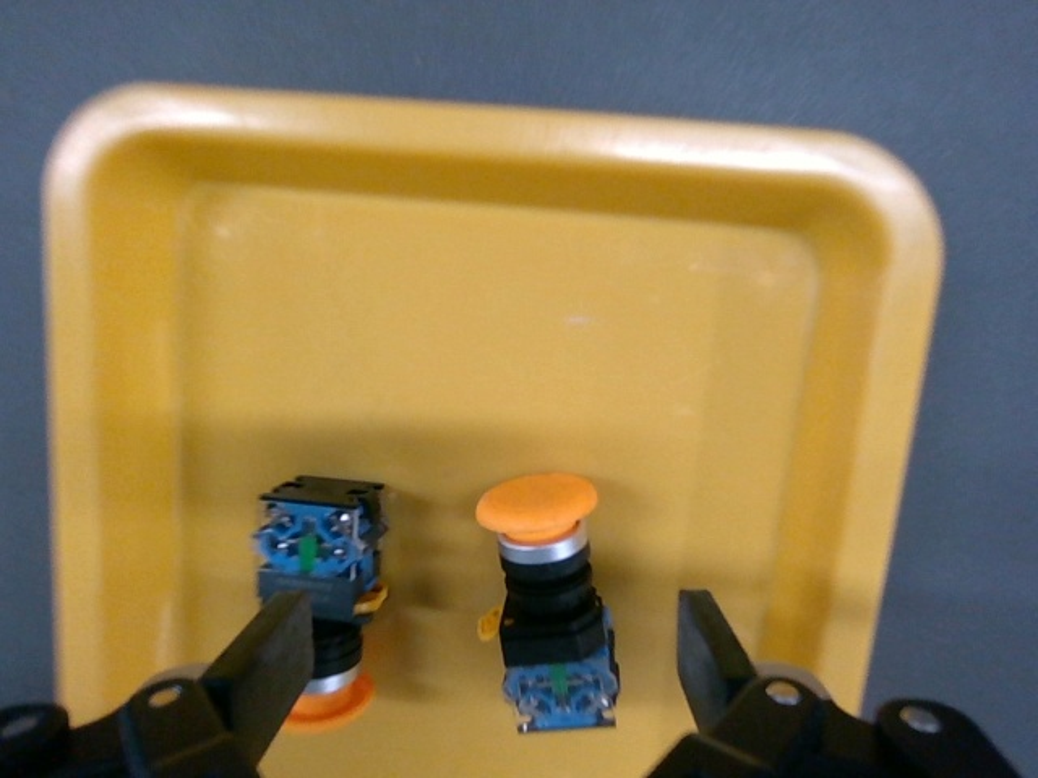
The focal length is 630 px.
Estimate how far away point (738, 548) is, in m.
0.219
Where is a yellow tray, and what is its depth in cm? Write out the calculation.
Location: (438, 300)
Edge pixels: (50, 420), (901, 474)
Apparent span = √((901 − 50)² + (474 − 420)²) = 853 px
Actual span ≈ 26.5 cm
Distance from the camera = focal length × actual span ÷ apparent span = 630 × 26.5 ÷ 853 = 19.6 cm
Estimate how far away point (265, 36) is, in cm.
21.1
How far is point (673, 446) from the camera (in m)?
0.216
